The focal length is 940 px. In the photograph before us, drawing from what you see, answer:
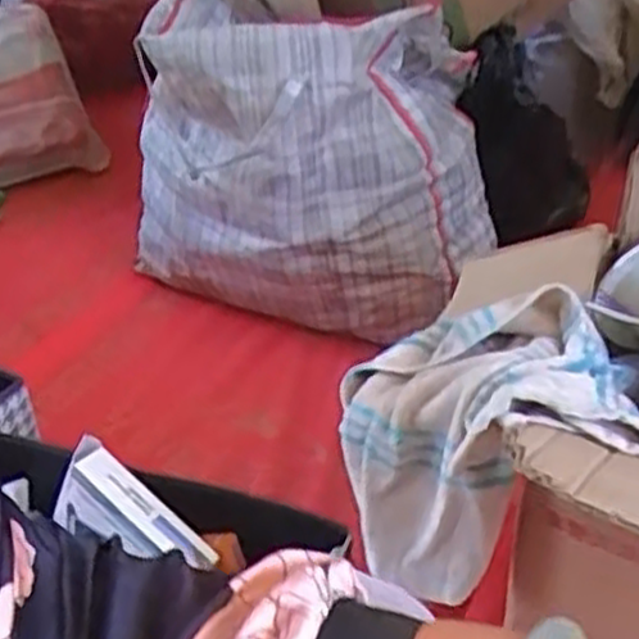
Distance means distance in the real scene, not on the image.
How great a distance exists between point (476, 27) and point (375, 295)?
449 millimetres

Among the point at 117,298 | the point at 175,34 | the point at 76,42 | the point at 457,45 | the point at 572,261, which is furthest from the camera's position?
the point at 76,42

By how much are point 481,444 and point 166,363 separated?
925 mm

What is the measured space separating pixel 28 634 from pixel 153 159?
120.6 centimetres

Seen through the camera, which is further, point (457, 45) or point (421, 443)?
point (457, 45)

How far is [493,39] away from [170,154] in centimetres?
52.0

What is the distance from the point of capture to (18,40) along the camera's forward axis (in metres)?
2.04

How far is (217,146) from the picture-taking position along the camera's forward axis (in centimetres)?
131.6

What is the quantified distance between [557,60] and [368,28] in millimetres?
728

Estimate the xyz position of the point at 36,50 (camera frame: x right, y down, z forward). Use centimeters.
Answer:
(-60.7, -57.6, 201.2)

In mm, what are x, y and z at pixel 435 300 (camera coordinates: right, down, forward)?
(166, -27, 1348)

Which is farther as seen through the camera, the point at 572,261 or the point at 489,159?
the point at 489,159

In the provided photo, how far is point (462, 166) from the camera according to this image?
4.367 feet

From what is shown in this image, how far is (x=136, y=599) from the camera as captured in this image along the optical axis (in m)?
0.35

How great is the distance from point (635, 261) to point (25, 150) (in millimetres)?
1425

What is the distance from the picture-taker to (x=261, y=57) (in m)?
1.20

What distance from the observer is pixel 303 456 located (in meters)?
1.21

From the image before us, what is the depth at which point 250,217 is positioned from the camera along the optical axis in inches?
50.70

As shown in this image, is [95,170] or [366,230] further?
[95,170]

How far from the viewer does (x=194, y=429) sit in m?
1.33

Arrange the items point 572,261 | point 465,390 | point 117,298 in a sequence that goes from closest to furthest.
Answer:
point 465,390 < point 572,261 < point 117,298

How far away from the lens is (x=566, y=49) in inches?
69.65

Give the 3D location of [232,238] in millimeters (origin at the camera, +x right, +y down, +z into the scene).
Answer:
(-122, -115, 1332)
